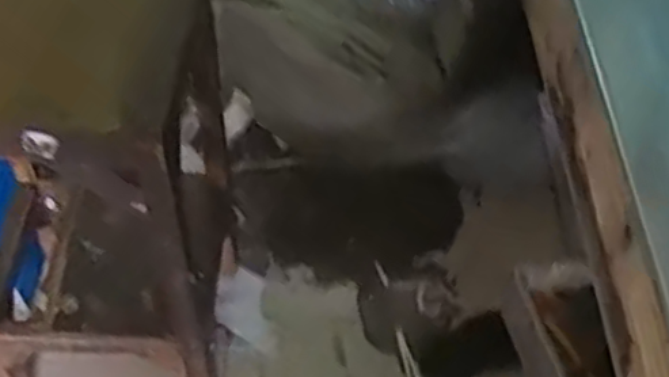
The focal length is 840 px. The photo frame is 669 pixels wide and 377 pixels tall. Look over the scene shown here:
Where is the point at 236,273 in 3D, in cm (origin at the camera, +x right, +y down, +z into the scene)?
(-15.5, 13.9, 136.2)

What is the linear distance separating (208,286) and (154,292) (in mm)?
116

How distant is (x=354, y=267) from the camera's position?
1383 millimetres

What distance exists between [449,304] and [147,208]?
61.3cm

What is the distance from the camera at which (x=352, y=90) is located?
128.2 centimetres

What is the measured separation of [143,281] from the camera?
101.7 centimetres

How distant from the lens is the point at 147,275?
100.0 cm

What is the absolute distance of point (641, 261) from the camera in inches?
16.71

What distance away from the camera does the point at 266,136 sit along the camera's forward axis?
152.7 cm

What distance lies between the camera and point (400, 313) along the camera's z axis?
1334 millimetres

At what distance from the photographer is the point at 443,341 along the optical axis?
1.310 metres

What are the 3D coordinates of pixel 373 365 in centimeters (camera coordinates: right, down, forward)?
(6.1, 27.4, 127.3)

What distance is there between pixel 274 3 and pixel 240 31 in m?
0.158

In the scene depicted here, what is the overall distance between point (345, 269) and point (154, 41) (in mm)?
560

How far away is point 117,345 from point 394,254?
1.627 ft

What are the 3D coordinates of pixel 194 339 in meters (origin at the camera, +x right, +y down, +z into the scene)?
(-0.178, 0.197, 1.086)

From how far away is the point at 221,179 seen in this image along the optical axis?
46.63 inches
